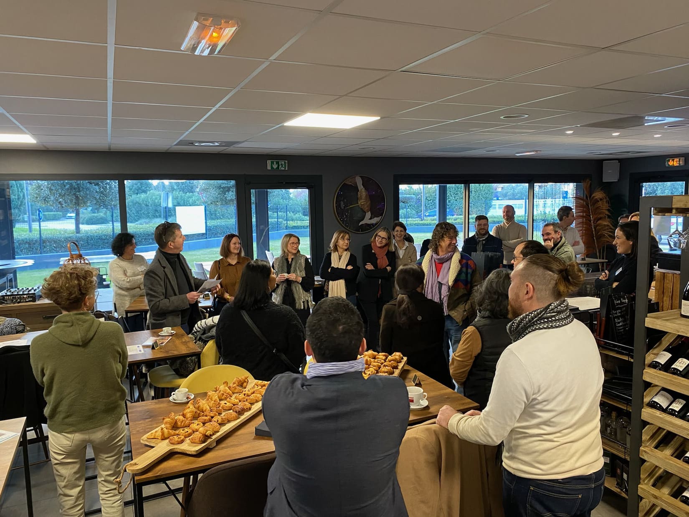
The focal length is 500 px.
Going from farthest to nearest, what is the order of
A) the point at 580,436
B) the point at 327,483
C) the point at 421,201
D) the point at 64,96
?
the point at 421,201 → the point at 64,96 → the point at 580,436 → the point at 327,483

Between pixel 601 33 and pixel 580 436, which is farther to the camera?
pixel 601 33

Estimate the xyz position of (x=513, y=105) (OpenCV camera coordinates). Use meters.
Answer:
(1.31, -1.19, 3.88)

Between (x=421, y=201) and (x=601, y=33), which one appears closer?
(x=601, y=33)

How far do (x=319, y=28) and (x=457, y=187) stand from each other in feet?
24.6

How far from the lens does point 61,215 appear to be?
6.56 meters

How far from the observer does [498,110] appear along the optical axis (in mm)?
4102

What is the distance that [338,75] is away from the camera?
2830 mm

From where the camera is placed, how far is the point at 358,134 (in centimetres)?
537

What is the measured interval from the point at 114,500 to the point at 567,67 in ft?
11.1

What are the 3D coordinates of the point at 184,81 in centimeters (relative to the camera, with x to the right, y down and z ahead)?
(-92, -101, 286)

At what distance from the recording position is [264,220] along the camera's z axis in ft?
25.1

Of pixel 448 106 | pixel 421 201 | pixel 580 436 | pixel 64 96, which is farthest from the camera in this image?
pixel 421 201

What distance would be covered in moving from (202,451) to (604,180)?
10405 mm

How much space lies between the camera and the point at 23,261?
251 inches

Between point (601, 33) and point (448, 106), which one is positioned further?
point (448, 106)

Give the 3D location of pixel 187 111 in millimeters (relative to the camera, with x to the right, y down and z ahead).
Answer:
(-1189, -1113, 3770)

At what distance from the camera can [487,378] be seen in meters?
2.60

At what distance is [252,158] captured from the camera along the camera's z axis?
7.36 metres

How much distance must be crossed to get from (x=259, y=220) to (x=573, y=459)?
20.9 feet

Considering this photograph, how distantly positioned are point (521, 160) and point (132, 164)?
6899 millimetres

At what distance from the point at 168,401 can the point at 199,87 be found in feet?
6.00

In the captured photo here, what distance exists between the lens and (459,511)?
6.26 feet
